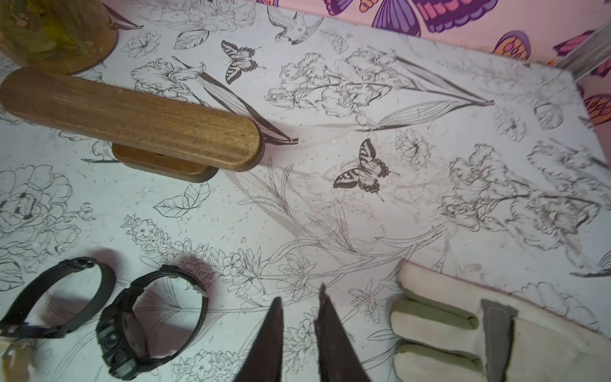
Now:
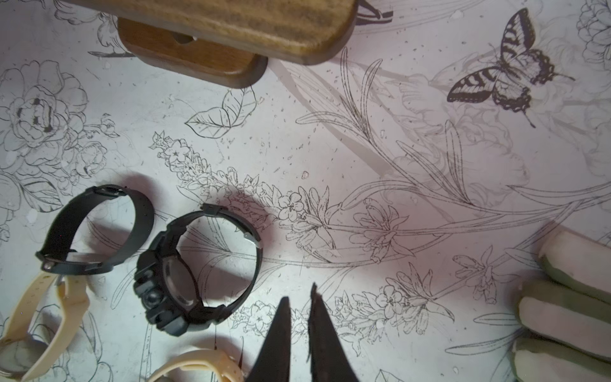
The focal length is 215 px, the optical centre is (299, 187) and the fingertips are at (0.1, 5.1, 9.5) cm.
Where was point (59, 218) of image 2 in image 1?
[25, 290]
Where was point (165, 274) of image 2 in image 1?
[123, 324]
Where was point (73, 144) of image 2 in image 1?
[50, 228]
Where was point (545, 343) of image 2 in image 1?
[410, 345]
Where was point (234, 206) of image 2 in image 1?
[186, 268]
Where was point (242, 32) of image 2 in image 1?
[200, 157]
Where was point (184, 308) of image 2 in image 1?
[136, 353]
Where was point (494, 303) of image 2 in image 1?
[379, 323]
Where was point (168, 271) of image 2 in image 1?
[125, 323]
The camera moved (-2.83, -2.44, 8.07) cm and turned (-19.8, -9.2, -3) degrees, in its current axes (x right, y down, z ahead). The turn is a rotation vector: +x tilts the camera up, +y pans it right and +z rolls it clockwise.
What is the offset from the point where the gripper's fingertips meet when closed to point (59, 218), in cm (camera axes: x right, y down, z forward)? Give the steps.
Same point in image 1: (25, 290)
Lens distortion: small
Corrected for the turn = (25, 290) rotated by (19.8, 9.2, 3) degrees = (114, 190)
Shift in x = 114 − 59 = 55 px
Pixels from centre = 114 − 299 = -185 px
Depth = (focal length × move right − pixels from centre × move ahead) / shift = (215 × (-2.83) − (-185) × 8.07) / 55 = (-608.45 − (-1492.95)) / 55 = 884.5 / 55 = 16.1 cm
Right of the camera = (x − centre x) × depth / focal length = (59 − 299) × 16.1 / 215 = -18.0 cm
Down from the camera = (y − centre y) × depth / focal length = (218 − 187) × 16.1 / 215 = 2.3 cm
From the fingertips = (right, down, depth) − fingertips = (-18.0, 2.3, 16.1) − (0.1, 5.1, 9.5) = (-18.1, -2.8, 6.6) cm
Is that point where the fingertips would close? no
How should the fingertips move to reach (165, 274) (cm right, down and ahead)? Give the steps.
Same point in image 1: (123, 324)
Lens distortion: small, but non-square pixels can throw off triangulation
Depth ≈ 14.0 cm
Right of the camera ≈ -8.8 cm
Down from the camera ≈ 5.3 cm
From the fingertips = (right, down, depth) − fingertips = (-8.8, 5.3, 14.0) − (0.1, 5.1, 9.5) = (-8.9, 0.2, 4.5) cm
Is that point where the fingertips would close? no
